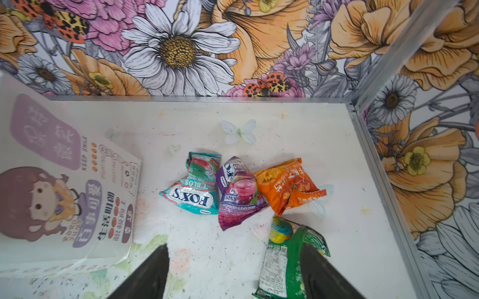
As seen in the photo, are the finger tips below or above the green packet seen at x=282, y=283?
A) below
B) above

B)

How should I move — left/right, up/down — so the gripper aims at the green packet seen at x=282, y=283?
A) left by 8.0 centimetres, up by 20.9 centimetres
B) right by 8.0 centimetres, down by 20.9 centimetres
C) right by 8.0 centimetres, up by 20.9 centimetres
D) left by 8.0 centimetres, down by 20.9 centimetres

B)

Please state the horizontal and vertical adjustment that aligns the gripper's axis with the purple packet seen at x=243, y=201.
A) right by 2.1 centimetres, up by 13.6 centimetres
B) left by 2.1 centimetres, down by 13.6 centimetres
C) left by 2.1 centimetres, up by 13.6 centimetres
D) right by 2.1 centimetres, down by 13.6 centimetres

D)

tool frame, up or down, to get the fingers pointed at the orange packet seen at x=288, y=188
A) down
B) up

A)

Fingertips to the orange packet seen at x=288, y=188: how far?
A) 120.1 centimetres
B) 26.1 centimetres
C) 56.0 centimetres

B)

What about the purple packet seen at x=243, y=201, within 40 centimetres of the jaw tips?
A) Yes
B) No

A)

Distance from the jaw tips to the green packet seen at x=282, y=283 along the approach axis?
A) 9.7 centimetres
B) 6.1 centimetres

A)

